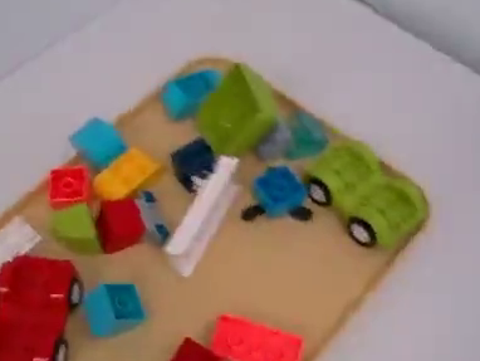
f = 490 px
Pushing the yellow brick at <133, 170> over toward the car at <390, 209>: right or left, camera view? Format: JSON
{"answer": "right"}
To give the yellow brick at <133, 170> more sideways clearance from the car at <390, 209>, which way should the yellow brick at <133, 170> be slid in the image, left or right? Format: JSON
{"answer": "left"}
